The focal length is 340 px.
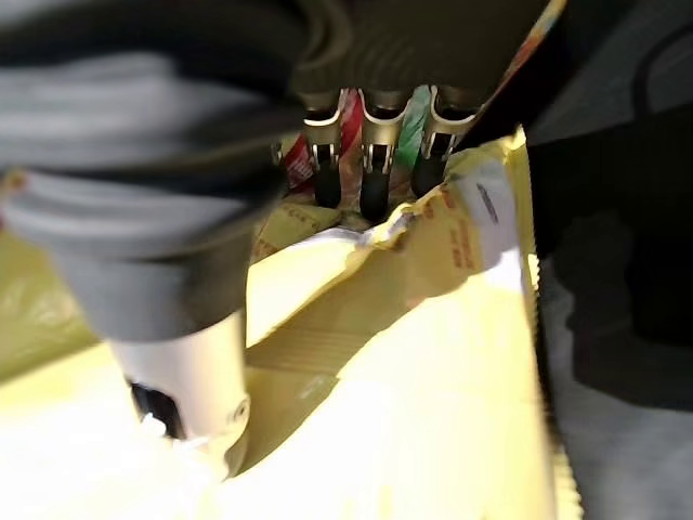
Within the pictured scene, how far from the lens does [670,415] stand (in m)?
0.089

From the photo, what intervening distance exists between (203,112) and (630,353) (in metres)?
0.130

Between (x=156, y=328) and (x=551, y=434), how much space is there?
0.115 metres

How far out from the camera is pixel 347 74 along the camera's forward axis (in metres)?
0.068

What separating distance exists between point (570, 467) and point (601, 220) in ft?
0.280

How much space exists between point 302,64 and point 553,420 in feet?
0.395

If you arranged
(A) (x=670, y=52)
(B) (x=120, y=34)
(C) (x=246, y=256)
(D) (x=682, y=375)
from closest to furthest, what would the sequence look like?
(B) (x=120, y=34) → (C) (x=246, y=256) → (D) (x=682, y=375) → (A) (x=670, y=52)

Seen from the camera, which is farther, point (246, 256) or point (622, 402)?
point (622, 402)

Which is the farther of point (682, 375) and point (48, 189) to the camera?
point (682, 375)

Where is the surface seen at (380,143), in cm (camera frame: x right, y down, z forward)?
(2.0, -5.3, 13.5)

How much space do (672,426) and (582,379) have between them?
2.3 cm

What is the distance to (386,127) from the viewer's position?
13.0cm

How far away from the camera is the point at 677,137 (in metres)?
0.116

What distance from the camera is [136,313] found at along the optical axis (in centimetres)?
5.9

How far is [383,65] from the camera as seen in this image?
2.68 inches

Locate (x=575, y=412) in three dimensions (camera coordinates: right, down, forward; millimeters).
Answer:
(74, 41, 104)

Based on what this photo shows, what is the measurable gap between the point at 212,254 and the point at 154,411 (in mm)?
37

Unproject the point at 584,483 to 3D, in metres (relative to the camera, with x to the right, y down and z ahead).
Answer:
(0.071, 0.058, 0.095)

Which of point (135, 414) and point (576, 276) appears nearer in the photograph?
point (135, 414)

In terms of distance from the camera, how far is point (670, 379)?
0.093 meters

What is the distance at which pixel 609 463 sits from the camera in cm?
9.2

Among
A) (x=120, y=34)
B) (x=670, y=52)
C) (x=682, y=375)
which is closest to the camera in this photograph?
(x=120, y=34)

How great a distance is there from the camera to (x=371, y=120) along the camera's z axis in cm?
13.0
